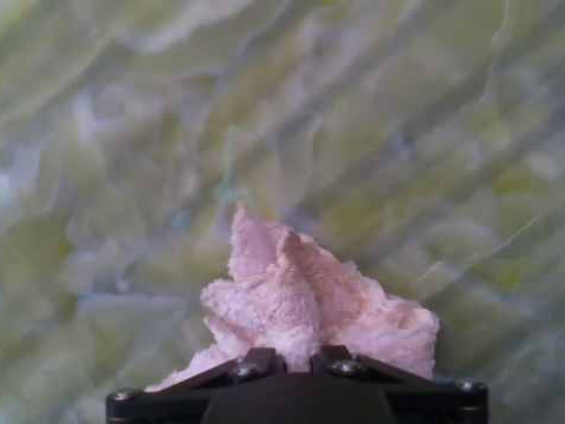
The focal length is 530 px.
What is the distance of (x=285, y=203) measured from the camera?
27.4 centimetres

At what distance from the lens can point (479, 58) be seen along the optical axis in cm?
25.2

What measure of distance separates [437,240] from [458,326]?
0.049m

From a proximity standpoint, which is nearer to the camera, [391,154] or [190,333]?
[391,154]

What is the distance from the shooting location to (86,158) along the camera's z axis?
0.276 m

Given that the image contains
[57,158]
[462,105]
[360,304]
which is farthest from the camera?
[57,158]

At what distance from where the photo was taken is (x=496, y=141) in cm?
25.8

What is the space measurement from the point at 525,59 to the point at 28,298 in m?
0.283

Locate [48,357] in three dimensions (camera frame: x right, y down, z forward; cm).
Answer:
(-12.9, 8.0, 30.2)

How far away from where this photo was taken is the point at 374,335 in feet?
0.647

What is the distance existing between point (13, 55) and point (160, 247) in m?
0.119

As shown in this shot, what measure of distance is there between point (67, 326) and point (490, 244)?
230mm

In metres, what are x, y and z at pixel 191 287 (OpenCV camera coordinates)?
(-0.049, 0.041, 0.287)

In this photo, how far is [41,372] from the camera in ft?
0.999

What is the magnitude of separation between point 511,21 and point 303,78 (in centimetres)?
10.2

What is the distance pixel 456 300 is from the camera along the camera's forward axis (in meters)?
0.277

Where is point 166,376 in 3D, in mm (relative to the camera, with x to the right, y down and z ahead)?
(-64, 91, 299)

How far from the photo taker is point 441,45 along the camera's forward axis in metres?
0.252

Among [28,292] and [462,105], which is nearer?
[462,105]

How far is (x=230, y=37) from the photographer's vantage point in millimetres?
259

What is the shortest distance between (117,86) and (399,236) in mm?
161

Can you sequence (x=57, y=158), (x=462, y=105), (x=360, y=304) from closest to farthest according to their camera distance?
(x=360, y=304)
(x=462, y=105)
(x=57, y=158)

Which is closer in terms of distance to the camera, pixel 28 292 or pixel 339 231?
pixel 339 231
